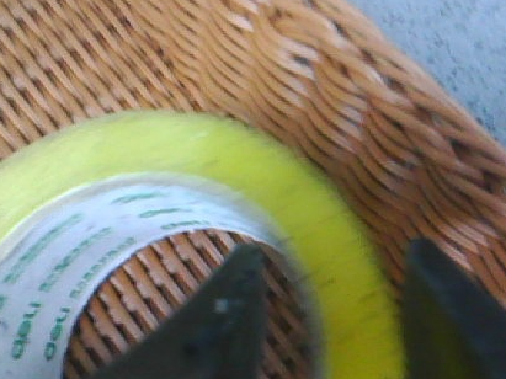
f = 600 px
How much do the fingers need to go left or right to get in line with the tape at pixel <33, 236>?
68 mm to the left, approximately.
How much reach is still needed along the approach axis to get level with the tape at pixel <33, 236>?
29 mm more.
